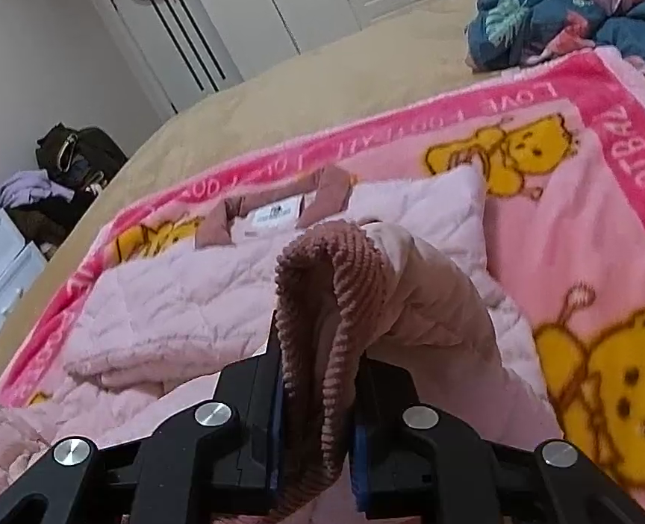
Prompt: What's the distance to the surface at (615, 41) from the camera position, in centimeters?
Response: 59.4 cm.

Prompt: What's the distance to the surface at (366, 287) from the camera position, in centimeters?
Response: 8.5 cm.

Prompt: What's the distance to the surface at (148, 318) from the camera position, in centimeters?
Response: 47.8 cm.

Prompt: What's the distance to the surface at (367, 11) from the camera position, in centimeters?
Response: 234.5 cm.

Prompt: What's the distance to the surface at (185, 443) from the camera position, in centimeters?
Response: 7.2 cm.

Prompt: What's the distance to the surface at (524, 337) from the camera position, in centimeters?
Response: 31.9 cm.

